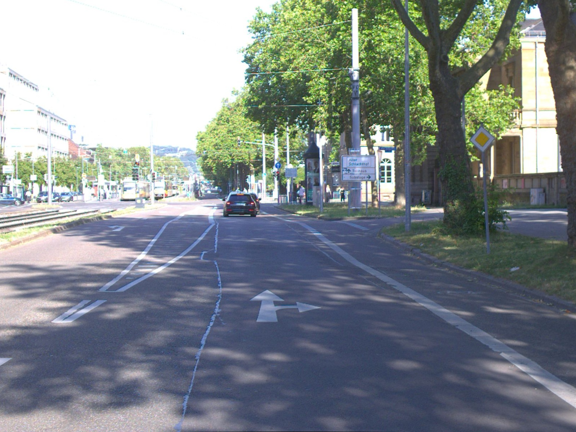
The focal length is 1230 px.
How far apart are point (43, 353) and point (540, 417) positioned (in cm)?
497

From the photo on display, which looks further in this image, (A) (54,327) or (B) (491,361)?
(A) (54,327)

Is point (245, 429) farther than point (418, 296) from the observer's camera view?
No

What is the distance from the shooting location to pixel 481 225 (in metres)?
33.7

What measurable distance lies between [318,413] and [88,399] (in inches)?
67.8

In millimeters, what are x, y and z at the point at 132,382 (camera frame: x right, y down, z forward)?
(-1250, 1334, 9919)

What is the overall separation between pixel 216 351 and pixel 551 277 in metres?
10.0

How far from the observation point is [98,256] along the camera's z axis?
27.6 metres

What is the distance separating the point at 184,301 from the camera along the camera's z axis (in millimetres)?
17456

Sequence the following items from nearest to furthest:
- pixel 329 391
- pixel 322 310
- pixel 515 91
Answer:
pixel 329 391 < pixel 322 310 < pixel 515 91

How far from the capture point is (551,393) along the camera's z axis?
9.76 m

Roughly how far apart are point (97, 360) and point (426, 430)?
3996mm

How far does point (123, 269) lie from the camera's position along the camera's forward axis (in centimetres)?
2409

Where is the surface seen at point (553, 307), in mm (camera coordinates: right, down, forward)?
(3870, 1320, 17966)

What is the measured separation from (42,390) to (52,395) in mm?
260

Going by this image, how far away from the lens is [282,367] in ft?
35.7

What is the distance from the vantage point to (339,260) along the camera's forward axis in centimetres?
2876

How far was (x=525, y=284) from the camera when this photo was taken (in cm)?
2087

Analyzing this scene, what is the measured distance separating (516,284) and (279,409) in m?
12.9

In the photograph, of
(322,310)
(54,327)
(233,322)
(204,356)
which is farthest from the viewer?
(322,310)

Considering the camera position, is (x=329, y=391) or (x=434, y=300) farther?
(x=434, y=300)

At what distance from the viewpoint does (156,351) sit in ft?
39.6

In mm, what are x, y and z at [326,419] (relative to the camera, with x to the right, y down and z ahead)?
(262, 1375, 8410)
